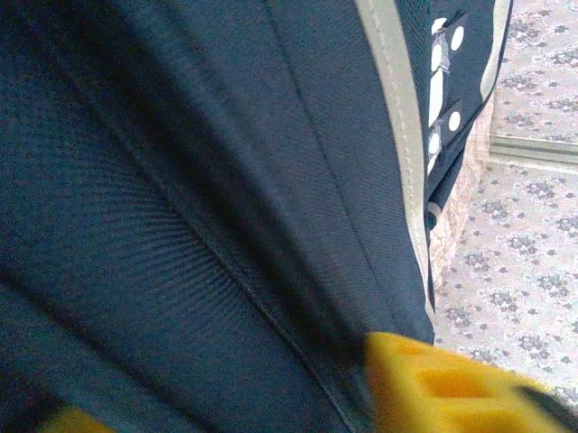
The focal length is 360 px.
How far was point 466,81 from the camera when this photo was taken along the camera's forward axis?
10.23 inches

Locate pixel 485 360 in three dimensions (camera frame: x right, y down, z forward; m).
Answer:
(0.347, 0.260, 0.635)

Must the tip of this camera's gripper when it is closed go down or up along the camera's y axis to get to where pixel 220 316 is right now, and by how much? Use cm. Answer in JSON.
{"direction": "up", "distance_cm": 1.7}

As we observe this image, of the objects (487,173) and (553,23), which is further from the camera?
(487,173)

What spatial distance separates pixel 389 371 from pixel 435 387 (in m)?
0.011

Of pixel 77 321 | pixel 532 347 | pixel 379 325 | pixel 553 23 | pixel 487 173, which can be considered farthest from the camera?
pixel 487 173

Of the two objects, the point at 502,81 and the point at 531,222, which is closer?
the point at 502,81

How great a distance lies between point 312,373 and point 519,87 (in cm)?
65.6

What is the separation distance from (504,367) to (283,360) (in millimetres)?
699

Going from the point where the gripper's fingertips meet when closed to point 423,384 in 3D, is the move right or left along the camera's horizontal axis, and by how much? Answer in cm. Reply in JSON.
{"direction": "right", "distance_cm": 2.4}

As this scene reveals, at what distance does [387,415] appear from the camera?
2.66 inches

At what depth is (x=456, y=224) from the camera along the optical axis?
2.000 ft

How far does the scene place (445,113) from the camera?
249mm

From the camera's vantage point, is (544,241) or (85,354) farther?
(544,241)

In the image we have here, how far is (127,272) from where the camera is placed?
0.050 metres

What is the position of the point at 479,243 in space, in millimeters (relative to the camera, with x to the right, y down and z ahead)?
(370, 52, 703)

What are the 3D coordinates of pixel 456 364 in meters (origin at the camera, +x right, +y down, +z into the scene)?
(0.032, 0.029, 0.070)

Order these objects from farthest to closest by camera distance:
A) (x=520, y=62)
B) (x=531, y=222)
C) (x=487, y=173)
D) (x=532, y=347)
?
(x=487, y=173)
(x=531, y=222)
(x=532, y=347)
(x=520, y=62)

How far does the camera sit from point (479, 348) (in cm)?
64.5

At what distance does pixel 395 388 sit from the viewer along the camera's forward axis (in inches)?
2.53

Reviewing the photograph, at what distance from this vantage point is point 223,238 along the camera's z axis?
0.063 meters

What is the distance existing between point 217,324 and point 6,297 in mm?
31

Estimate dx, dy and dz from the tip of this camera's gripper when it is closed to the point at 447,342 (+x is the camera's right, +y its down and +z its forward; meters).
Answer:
(0.293, 0.205, 0.579)

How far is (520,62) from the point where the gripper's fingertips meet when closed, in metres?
0.606

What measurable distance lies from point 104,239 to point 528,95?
2.317 ft

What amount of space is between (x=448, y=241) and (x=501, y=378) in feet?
1.901

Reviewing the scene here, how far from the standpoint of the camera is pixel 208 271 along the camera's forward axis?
6.1 centimetres
